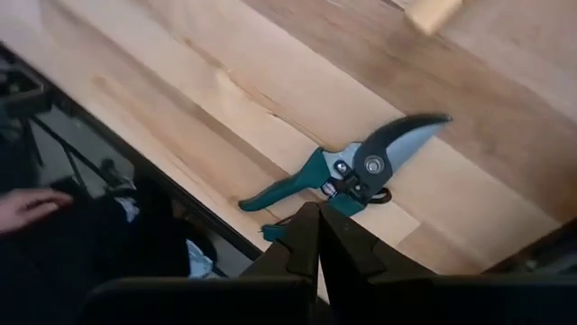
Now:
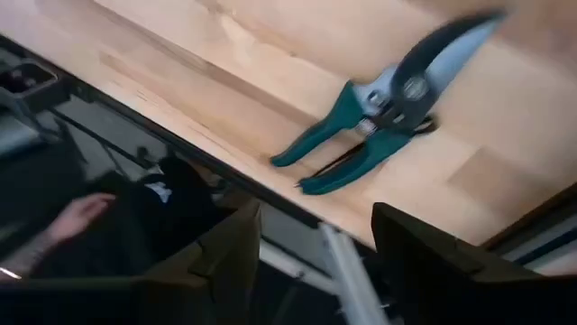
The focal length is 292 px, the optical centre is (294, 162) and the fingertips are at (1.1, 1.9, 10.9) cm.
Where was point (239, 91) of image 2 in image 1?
[221, 136]
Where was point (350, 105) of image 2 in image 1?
[318, 168]
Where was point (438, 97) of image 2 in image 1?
[392, 175]
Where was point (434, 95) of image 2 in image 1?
[389, 172]
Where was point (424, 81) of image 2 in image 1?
[381, 160]
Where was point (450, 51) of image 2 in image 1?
[404, 139]
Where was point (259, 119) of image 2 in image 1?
[235, 164]
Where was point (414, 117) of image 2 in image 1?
[371, 188]
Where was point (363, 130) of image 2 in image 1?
[328, 190]
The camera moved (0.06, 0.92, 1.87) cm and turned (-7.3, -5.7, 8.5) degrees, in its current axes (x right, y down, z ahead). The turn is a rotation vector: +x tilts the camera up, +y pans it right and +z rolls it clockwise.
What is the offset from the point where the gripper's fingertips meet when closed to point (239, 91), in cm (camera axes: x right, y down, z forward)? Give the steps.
Match in image 1: (221, 136)
Lens distortion: small
Corrected for the turn = (221, 136) rotated by (7.3, 5.7, -8.5) degrees = (244, 108)
Shift in y = 108 - 91 = 17 px
Pixels from centre = 108 - 162 = -54 px
Depth = (focal length * move down - pixels from centre * move ahead) / shift = (292 * 0.92 - (-54) * 1.87) / 17 = (268.64 - (-100.98)) / 17 = 369.62 / 17 = 21.7 cm
Right of the camera = (x - centre x) * depth / focal length = (239 - 294) * 21.7 / 292 = -4.1 cm
Down from the camera = (y - centre y) * depth / focal length = (91 - 162) * 21.7 / 292 = -5.3 cm
Offset = (right, down, depth) - fingertips = (-4.1, -5.3, 21.7) - (1.1, 1.9, 10.9) = (-5.2, -7.2, 10.8) cm
Would closing now pinch that exact spot? no
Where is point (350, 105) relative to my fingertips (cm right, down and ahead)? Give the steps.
Match in image 1: (318, 168)
Lens distortion: small
Corrected for the turn = (318, 168) rotated by (7.3, 5.7, -8.5) degrees = (346, 125)
Shift in y = 125 - 105 = 20 px
Pixels from centre = 125 - 162 = -37 px
Depth = (focal length * move down - pixels from centre * move ahead) / shift = (292 * 0.92 - (-37) * 1.87) / 20 = (268.64 - (-69.19)) / 20 = 337.83 / 20 = 16.9 cm
Right of the camera = (x - centre x) * depth / focal length = (350 - 294) * 16.9 / 292 = 3.2 cm
Down from the camera = (y - centre y) * depth / focal length = (105 - 162) * 16.9 / 292 = -3.3 cm
Offset = (right, down, depth) - fingertips = (3.2, -3.3, 16.9) - (1.1, 1.9, 10.9) = (2.1, -5.2, 6.0) cm
Would closing now pinch that exact spot? no
